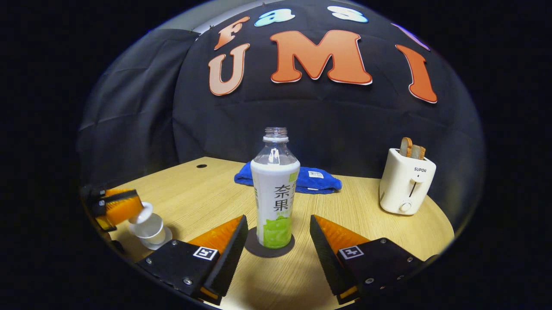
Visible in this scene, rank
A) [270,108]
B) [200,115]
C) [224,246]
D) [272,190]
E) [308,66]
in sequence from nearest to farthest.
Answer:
[224,246] → [272,190] → [308,66] → [270,108] → [200,115]

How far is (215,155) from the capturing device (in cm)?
66.6

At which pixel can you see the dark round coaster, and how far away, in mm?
[254, 249], 175 mm

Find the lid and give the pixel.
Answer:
(142, 213)

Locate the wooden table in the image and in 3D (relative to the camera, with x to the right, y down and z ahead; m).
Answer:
(202, 193), at (-0.211, 0.115, 0.340)

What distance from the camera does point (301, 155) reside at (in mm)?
501

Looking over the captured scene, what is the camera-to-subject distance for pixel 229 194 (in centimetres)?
35.0

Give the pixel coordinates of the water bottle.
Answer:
[275,193]

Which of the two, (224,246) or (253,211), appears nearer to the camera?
(224,246)

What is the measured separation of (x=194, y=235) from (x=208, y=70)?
795mm

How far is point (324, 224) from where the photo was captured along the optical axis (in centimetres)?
11.5

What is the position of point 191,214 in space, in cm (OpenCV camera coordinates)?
(-19.9, 14.6, 25.0)

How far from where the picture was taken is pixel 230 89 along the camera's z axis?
0.506 m

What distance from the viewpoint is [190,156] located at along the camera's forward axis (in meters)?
0.750

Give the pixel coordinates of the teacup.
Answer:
[148, 229]

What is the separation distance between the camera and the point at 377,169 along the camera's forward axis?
0.420m

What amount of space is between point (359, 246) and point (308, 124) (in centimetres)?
43.8

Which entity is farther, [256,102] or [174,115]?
[174,115]

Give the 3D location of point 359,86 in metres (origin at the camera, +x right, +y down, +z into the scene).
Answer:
(0.266, -0.264, 0.326)

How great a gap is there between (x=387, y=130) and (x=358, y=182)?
0.233 metres

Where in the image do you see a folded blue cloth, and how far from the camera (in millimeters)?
(302, 178), 400 millimeters

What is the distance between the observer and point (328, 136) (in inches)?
17.29

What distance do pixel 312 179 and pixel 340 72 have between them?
1.338 feet
